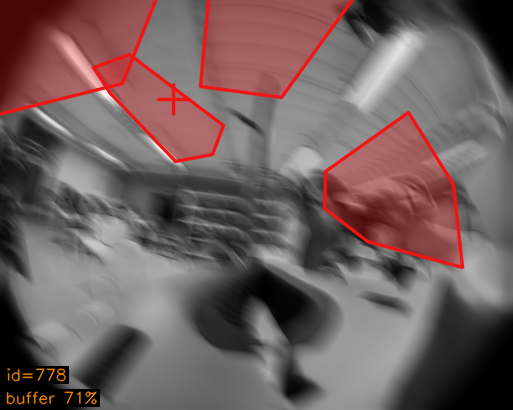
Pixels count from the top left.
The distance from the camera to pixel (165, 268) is 204 cm.
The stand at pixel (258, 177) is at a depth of 28 cm.
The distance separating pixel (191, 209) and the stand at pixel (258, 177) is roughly 341 cm.
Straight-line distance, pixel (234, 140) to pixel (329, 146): 175 cm.
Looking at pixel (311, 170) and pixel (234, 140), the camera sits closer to pixel (234, 140).
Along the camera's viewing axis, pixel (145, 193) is 349 cm out.
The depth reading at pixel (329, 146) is 178 cm.
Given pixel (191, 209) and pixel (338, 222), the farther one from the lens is pixel (191, 209).
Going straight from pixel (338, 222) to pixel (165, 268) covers 311 cm.
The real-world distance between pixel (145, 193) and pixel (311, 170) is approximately 556 cm.
